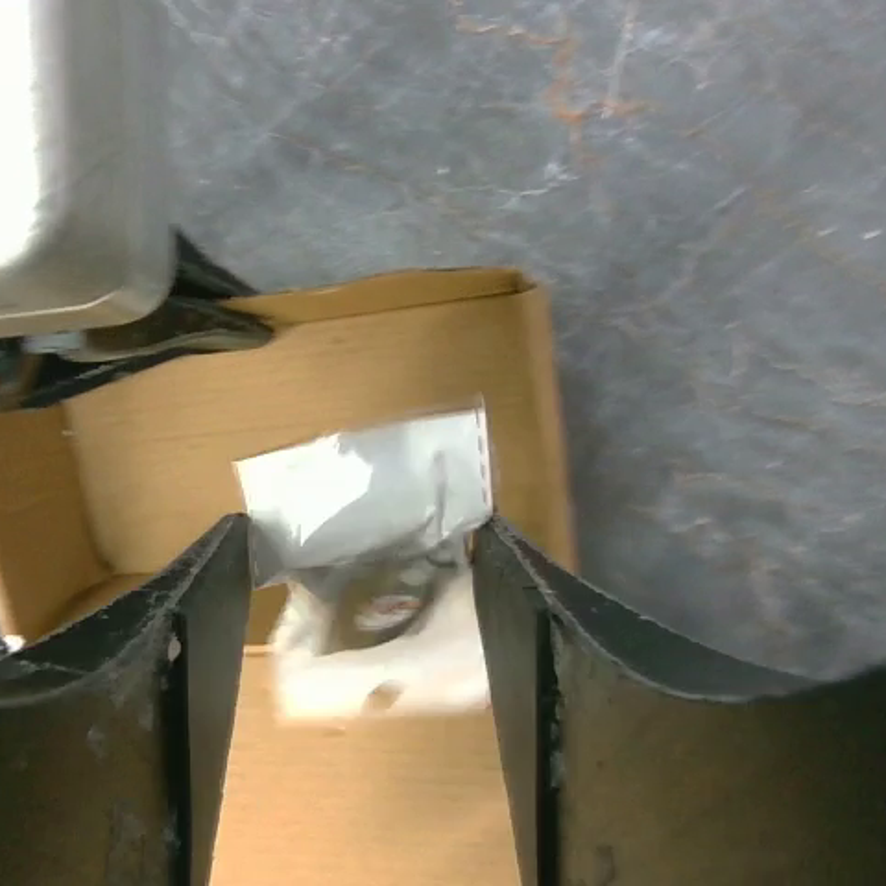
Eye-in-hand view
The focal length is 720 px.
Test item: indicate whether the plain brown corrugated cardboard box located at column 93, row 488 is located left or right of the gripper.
Left
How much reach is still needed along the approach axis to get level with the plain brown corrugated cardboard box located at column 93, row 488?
Around 88 millimetres
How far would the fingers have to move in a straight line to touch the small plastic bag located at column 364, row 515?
Around 11 millimetres
